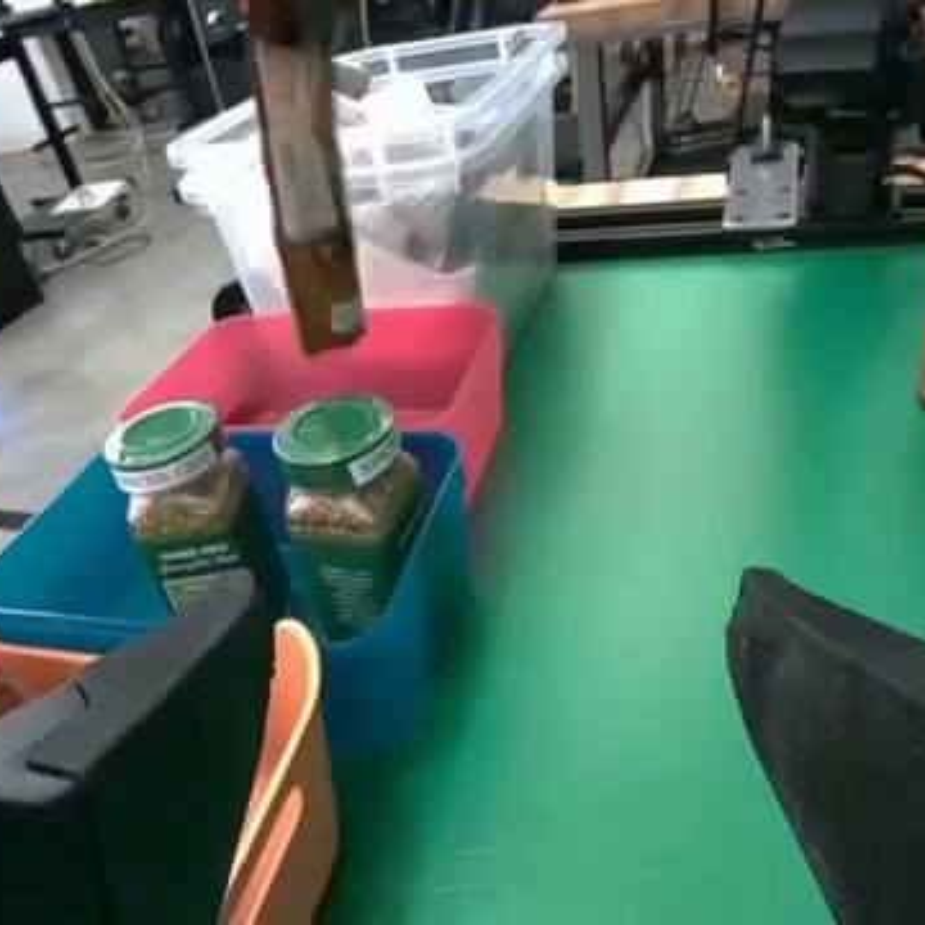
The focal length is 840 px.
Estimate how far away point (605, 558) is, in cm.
37.6
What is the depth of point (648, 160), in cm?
280.7
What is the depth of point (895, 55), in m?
0.51
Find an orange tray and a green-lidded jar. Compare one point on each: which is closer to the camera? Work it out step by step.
Orange tray: at (291, 826), depth ≈ 22.6 cm
Green-lidded jar: at (348, 463), depth ≈ 28.9 cm
Comparison: 22.6 < 28.9
Closer: orange tray
